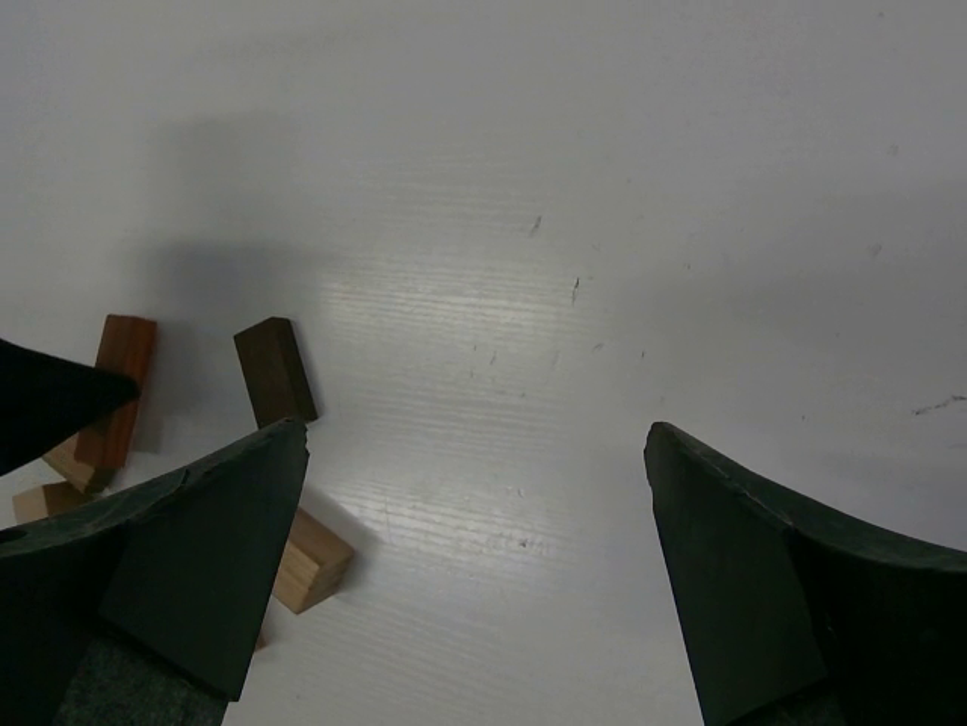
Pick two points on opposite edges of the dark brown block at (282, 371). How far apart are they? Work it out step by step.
Actual span ≈ 3.2 cm
Edges: (246, 382), (303, 366)
Apparent span = sqrt((303 - 246)^2 + (382 - 366)^2) = 59 px
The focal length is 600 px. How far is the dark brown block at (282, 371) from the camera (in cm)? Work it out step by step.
Depth = focal length * actual span / apparent span = 600 * 3.2 / 59 = 32.5 cm
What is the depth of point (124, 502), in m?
0.092
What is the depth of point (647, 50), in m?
0.267
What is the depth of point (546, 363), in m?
0.280
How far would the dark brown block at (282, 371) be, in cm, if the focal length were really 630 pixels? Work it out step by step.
Depth = focal length * actual span / apparent span = 630 * 3.2 / 59 = 34.2 cm
